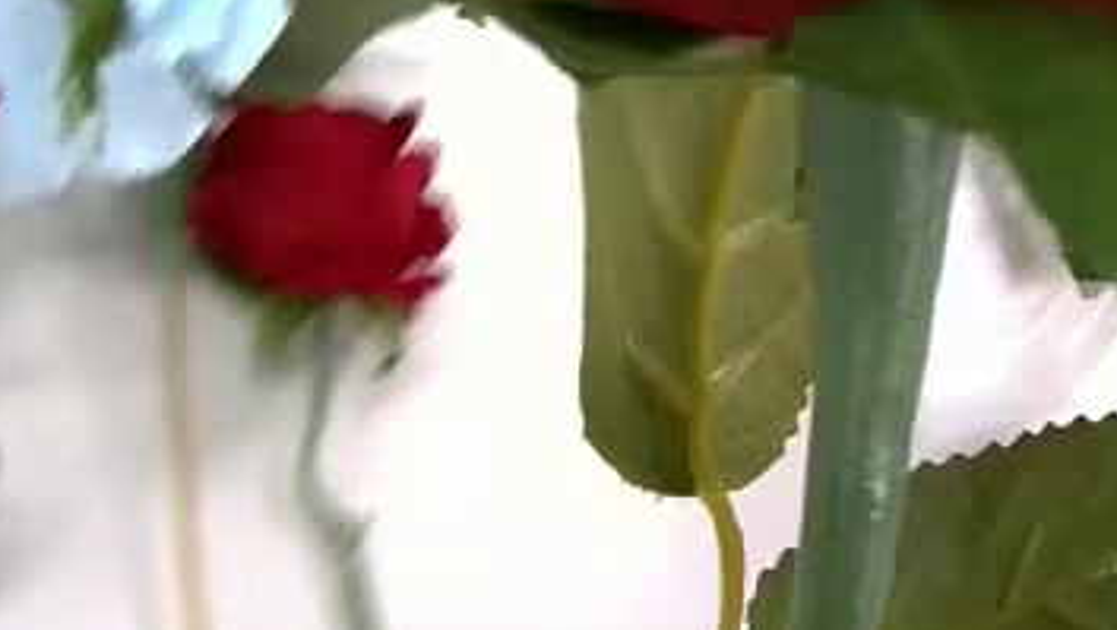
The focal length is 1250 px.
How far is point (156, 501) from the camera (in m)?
0.364
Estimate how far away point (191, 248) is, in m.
0.393
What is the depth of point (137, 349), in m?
0.371
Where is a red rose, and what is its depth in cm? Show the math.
Pixel: (299, 201)
Edge pixels: (190, 186), (448, 215)
Size in pixels = √((448 − 190)² + (215 − 186)²) = 260 px
Physical size ≈ 7.9 cm
Depth = focal length × physical size ÷ size in pixels = 1250 × 7.9 ÷ 260 = 38.0 cm
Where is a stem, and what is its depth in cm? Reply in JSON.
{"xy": [346, 539], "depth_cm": 41.2}
